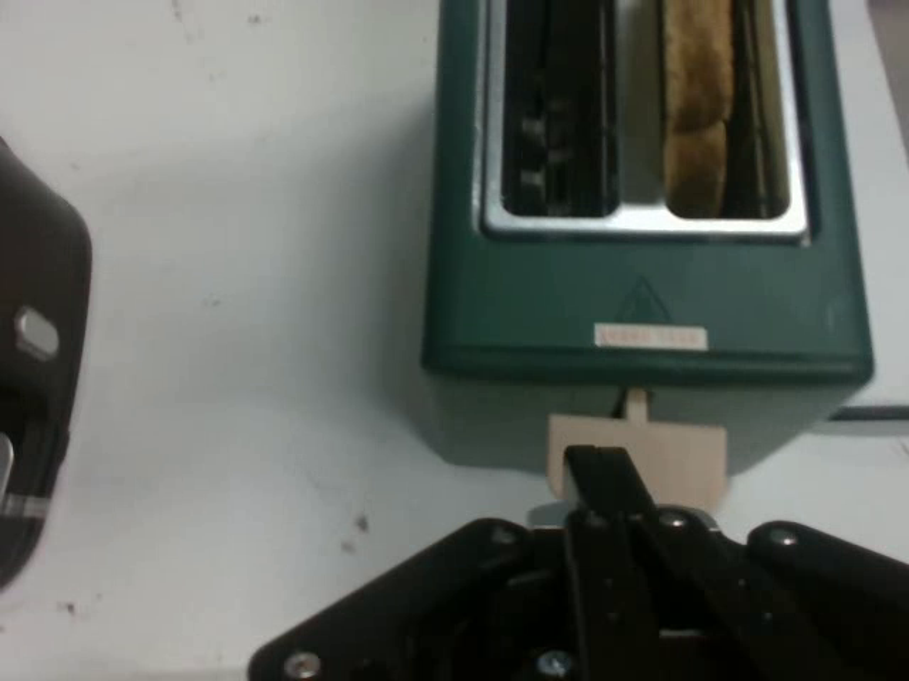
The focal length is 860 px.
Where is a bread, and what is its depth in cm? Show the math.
Pixel: (696, 155)
Edges: (665, 169), (725, 169)
Apparent span = 725 - 665 = 60 px
True span ≈ 1.9 cm
Depth = focal length × true span / apparent span = 860 × 1.9 / 60 = 27.2 cm
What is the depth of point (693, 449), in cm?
24.9
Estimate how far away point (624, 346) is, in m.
0.237
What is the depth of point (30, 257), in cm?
38.6
